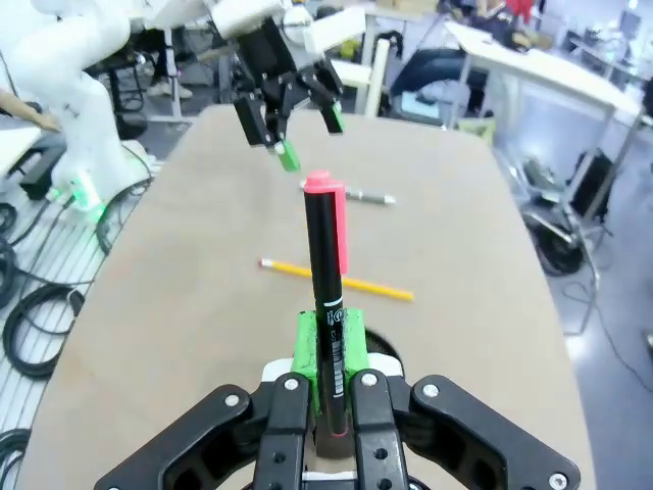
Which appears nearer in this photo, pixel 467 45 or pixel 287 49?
pixel 287 49

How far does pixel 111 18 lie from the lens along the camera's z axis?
477 millimetres

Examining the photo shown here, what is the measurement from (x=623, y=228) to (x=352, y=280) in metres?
2.729

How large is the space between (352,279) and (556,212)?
7.131 ft

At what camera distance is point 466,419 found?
81 millimetres

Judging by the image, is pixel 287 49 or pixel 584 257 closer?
pixel 287 49

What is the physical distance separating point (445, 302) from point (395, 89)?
2.568 meters

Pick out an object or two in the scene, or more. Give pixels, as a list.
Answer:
- dark pen (324, 265)

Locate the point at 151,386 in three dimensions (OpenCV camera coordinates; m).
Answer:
(-0.173, 0.132, 0.319)

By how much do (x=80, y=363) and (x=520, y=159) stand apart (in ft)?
9.013

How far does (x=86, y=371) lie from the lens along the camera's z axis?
31.6 centimetres

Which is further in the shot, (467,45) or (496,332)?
(467,45)

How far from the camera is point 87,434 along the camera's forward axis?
27.1 cm

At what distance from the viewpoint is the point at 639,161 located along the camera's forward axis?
10.128 ft

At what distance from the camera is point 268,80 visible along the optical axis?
1.198 feet

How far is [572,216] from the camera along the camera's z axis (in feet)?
6.655

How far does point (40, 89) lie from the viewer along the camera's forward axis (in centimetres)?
43.8

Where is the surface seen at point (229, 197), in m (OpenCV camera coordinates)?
(-0.142, -0.079, 0.520)
